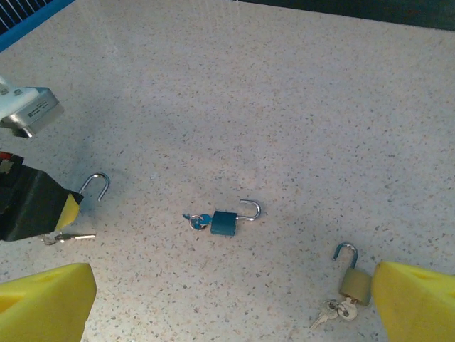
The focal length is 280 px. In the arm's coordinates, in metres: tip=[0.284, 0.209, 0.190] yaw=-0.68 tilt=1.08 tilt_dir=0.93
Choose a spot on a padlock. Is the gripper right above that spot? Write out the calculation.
Padlock: pixel (356, 285)
Spot straight below the gripper: (251, 333)
Gap right in the picture ≈ 0.094 m
Gap up in the picture ≈ 0.035 m
Picture right, in the arm's axes = (cos(yaw), sin(yaw)) = (cos(-0.68), sin(-0.68)) = (0.778, -0.629)
Picture up, in the arm's axes = (-sin(yaw), cos(yaw)) = (0.629, 0.778)
Move = gap right * picture right + gap up * picture up = 0.094 * (0.778, -0.629) + 0.035 * (0.629, 0.778) = (0.095, -0.032) m
Target = tip + move = (0.284, 0.209) + (0.095, -0.032) = (0.379, 0.177) m
Distance to move = sqrt(0.095^2 + (-0.032)^2) = 0.100 m
Lined up (within 0.02 m)? 0.100 >= 0.02, so no
